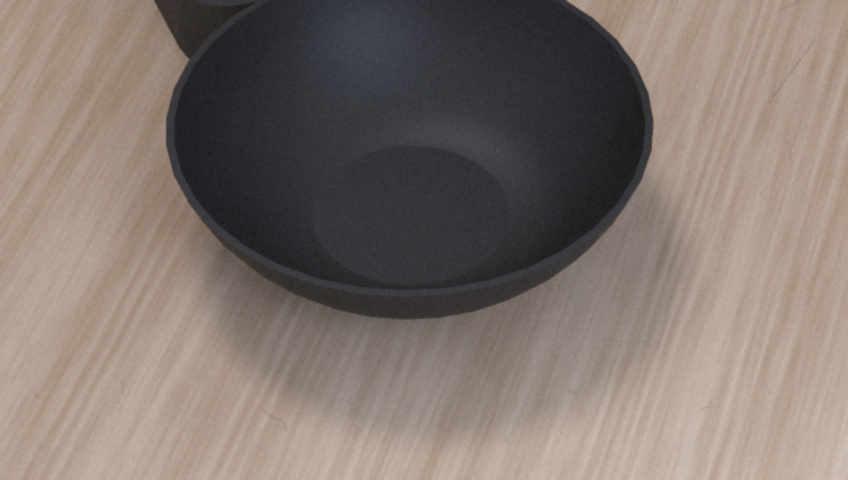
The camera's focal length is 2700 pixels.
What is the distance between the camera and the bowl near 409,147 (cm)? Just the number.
102.8

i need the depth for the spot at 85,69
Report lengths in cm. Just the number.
106.7

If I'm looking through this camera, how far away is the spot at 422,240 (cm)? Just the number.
99.3

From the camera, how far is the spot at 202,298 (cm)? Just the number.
97.9

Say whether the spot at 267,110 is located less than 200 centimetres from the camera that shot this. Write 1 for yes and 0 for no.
1

